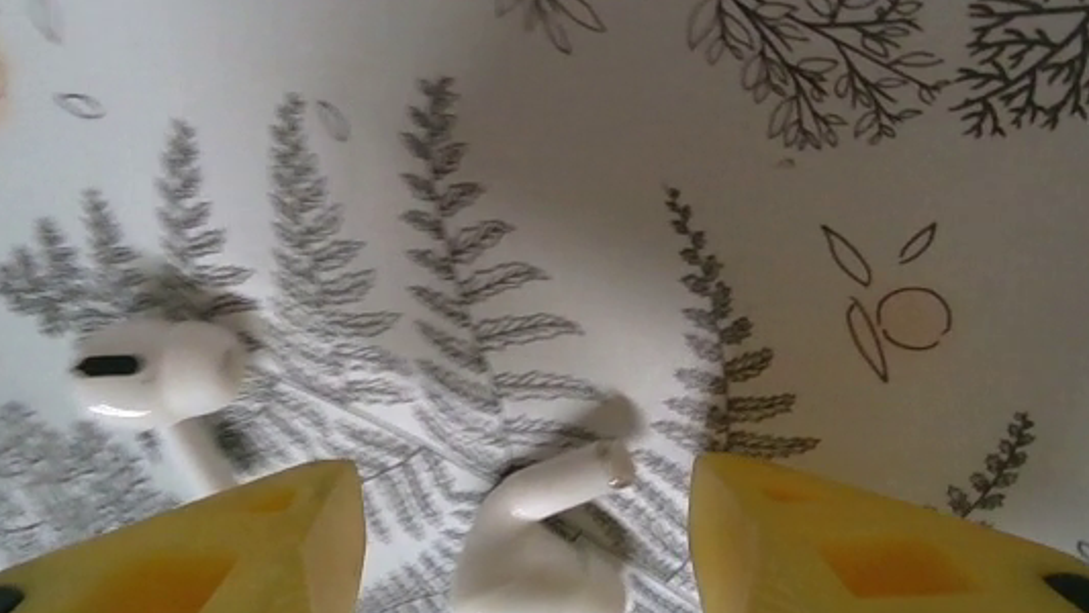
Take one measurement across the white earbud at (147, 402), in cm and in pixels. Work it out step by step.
Physical size ≈ 1.9 cm
Opposite edges: (78, 397), (220, 409)
Apparent size = √((220 - 78)² + (409 - 397)²) = 143 px
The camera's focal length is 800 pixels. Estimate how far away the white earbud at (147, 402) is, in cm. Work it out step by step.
Depth = focal length × physical size / apparent size = 800 × 1.9 / 143 = 10.6 cm
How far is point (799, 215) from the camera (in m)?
0.08
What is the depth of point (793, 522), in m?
0.07
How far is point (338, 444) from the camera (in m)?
0.12
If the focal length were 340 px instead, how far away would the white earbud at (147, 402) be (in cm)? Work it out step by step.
Depth = focal length × physical size / apparent size = 340 × 1.9 / 143 = 4.5 cm
